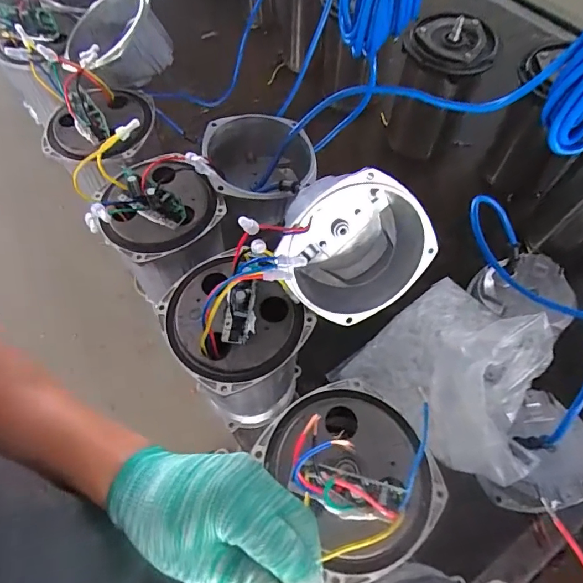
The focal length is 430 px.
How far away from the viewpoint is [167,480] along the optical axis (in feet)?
0.94

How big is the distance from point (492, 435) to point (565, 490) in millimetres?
126

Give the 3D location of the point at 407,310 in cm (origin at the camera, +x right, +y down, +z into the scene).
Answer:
(16.2, 2.6, 61.3)

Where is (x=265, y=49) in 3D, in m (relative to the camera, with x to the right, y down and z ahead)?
(-0.063, -0.571, 0.980)

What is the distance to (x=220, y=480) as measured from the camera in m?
0.27

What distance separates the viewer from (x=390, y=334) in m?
0.60

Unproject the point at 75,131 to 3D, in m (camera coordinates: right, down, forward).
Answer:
(-0.274, -0.202, 0.519)

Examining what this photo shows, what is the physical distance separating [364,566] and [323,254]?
0.902 feet

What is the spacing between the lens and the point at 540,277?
0.60 m

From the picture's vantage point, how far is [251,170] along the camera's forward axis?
56.9 cm

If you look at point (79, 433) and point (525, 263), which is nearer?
point (79, 433)

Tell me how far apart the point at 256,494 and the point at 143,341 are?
131.0cm

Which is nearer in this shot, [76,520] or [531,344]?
[76,520]

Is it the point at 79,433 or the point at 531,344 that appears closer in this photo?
the point at 79,433

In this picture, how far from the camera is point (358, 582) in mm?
317

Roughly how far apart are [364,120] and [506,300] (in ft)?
1.52

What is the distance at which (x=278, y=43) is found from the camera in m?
0.97

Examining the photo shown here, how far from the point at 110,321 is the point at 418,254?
1.32 m

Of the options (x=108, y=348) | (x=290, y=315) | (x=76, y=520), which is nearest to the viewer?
(x=76, y=520)

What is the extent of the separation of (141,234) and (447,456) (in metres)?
0.44

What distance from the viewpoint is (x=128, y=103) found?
52.8cm

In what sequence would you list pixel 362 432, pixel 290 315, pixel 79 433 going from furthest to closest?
1. pixel 290 315
2. pixel 362 432
3. pixel 79 433

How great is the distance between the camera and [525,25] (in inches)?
36.60
